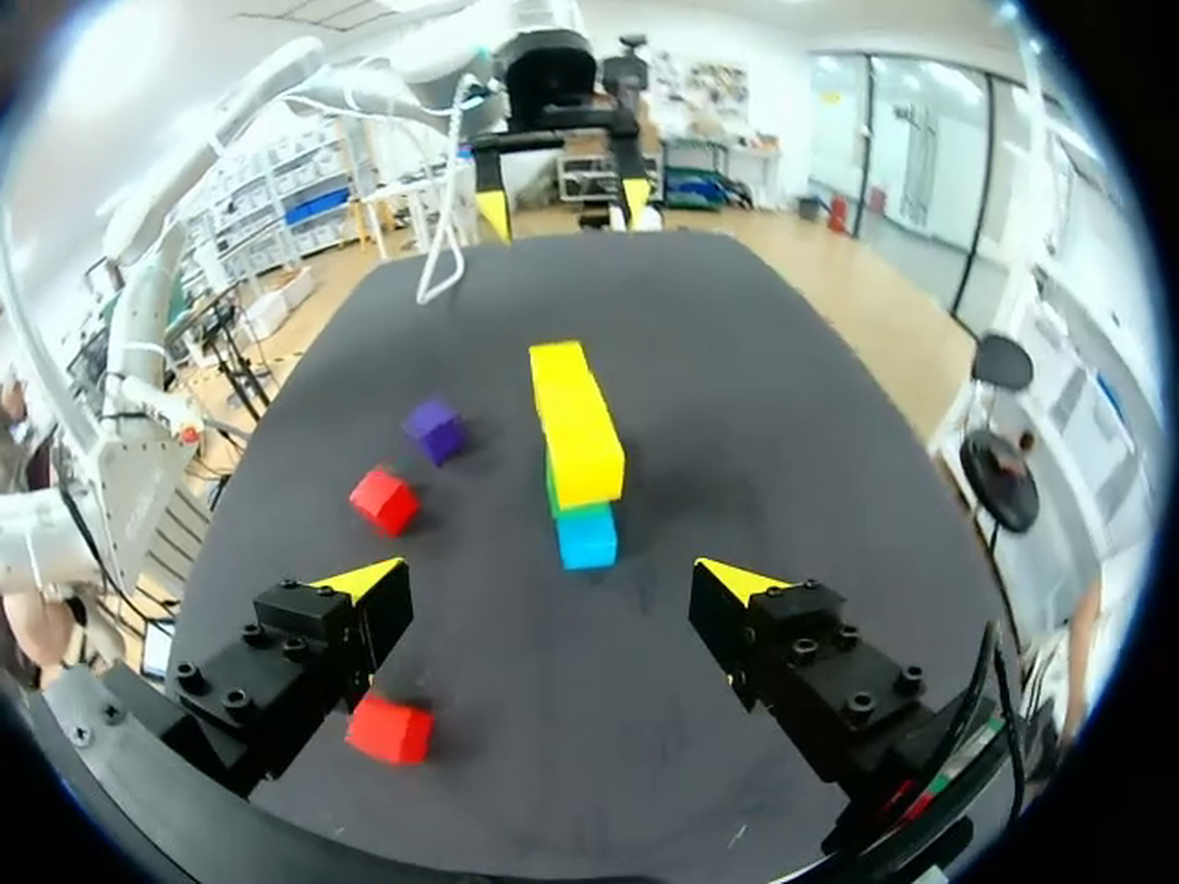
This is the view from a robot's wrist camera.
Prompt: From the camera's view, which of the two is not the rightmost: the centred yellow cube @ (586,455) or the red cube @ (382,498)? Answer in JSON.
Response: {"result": "the red cube"}

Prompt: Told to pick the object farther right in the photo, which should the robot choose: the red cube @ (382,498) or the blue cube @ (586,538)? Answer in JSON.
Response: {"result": "the blue cube"}

